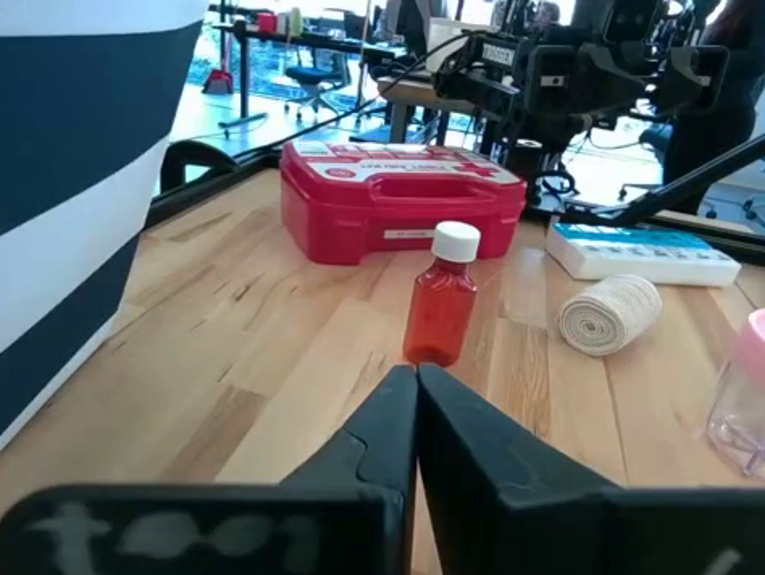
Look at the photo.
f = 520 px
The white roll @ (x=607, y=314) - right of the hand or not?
yes
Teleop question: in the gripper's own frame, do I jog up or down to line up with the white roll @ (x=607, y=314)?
down
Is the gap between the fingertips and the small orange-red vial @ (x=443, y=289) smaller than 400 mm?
yes
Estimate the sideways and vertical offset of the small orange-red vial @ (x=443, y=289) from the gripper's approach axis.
right 37 mm, then down 62 mm
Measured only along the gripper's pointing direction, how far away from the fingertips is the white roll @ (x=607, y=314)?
roughly 292 mm
